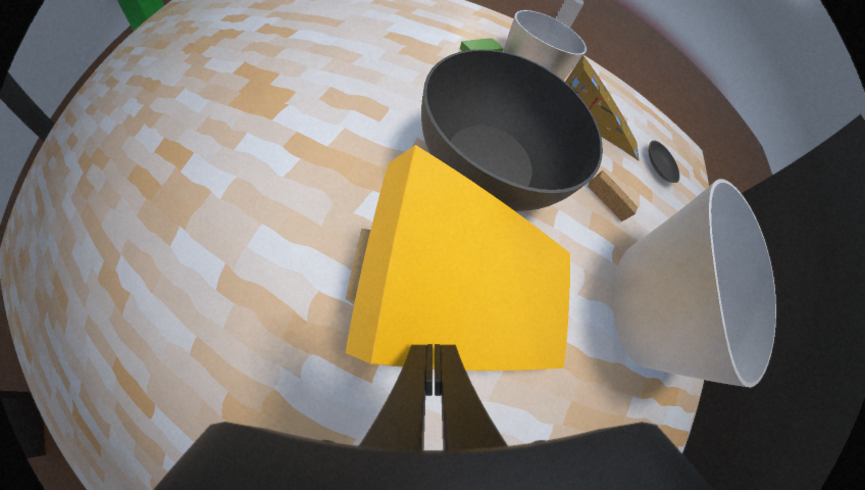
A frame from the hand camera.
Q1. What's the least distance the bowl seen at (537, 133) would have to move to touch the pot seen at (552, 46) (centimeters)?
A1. 11 cm

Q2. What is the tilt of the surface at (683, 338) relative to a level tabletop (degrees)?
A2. 82°

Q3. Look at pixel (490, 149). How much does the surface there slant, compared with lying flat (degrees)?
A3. 0°

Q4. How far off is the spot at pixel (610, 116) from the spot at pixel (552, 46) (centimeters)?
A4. 12 cm

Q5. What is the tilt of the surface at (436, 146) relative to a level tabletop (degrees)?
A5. 85°

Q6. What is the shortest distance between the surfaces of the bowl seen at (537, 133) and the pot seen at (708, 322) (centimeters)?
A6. 9 cm

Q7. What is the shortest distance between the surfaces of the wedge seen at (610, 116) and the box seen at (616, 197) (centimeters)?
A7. 9 cm

